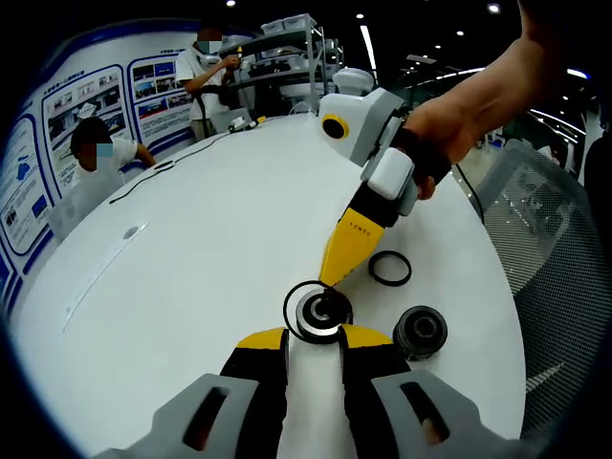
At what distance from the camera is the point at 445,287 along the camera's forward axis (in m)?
0.161

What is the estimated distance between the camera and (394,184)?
0.113 meters

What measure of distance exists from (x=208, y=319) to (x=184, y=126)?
8.243 feet

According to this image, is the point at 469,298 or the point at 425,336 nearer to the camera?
the point at 425,336

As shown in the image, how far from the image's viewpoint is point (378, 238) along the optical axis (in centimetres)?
11.7

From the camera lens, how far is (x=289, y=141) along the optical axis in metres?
0.630

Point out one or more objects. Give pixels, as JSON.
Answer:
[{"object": "thin black rubber ring", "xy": [285, 303]}]

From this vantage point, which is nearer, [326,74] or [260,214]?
[260,214]

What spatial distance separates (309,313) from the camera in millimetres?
139

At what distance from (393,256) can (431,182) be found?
0.283 feet

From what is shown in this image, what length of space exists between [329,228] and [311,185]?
12.2 cm

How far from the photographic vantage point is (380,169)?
11.4 cm

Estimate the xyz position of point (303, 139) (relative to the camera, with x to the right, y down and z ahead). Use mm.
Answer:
(-21, -322, 632)

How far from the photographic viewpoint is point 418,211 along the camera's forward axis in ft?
0.853

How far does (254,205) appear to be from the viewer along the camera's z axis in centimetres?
30.4

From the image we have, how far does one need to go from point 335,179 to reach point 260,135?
0.607 metres

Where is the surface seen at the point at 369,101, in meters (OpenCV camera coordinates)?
(0.048, -0.107, 0.133)

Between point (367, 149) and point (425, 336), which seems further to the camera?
point (367, 149)
